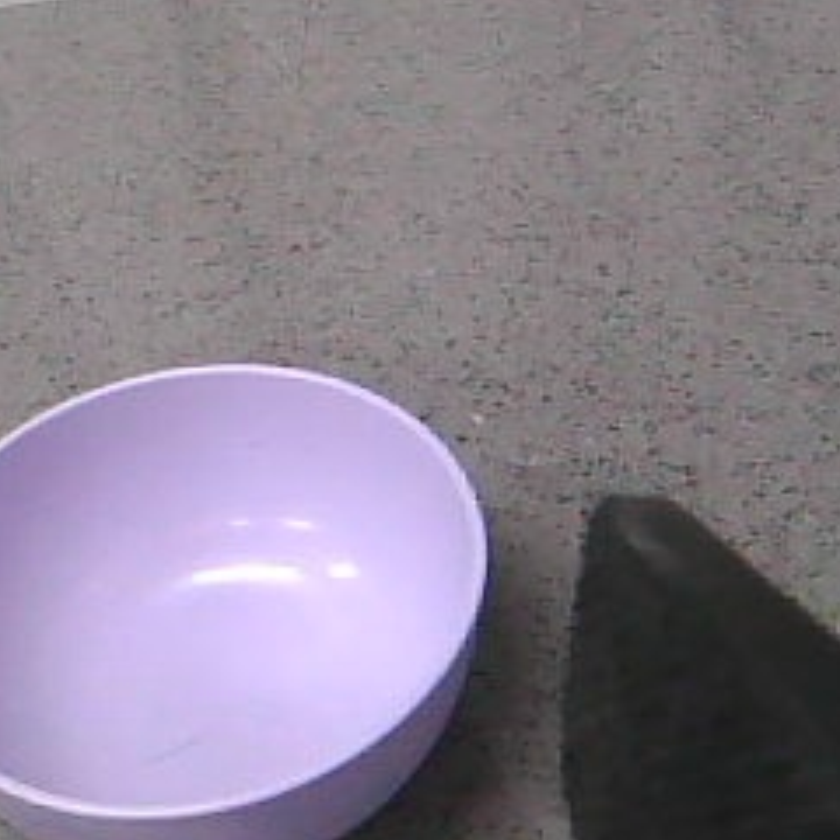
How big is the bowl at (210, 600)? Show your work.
Real span ≈ 13.0 cm
Edges: (0, 812), (400, 411)
Apparent span = sqrt((400 - 0)^2 + (812 - 411)^2) = 566 px
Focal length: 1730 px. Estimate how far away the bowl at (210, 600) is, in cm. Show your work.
Distance from the camera = focal length * real span / apparent span = 1730 * 13.0 / 566 = 39.7 cm
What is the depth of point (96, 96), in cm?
70.3
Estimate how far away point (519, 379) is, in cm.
50.4
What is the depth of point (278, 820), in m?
0.34
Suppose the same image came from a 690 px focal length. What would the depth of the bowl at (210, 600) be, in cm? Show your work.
Distance from the camera = focal length * real span / apparent span = 690 * 13.0 / 566 = 15.8 cm
